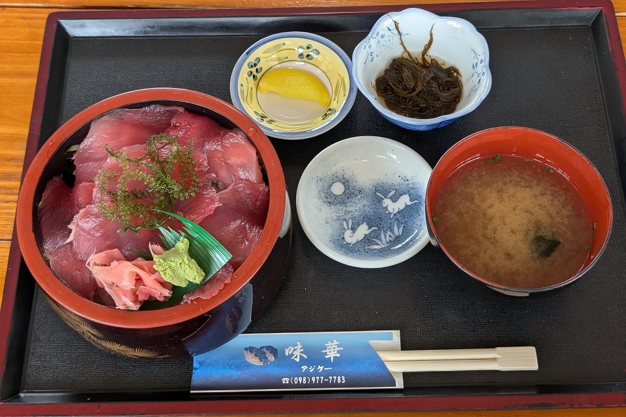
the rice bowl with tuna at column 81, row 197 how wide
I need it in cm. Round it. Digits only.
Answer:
15
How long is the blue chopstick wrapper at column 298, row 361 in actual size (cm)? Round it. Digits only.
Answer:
13
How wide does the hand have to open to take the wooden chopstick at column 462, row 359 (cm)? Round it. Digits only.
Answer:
1
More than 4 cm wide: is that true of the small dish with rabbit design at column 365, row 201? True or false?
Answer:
True
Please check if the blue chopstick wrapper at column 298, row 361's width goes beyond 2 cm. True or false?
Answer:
True
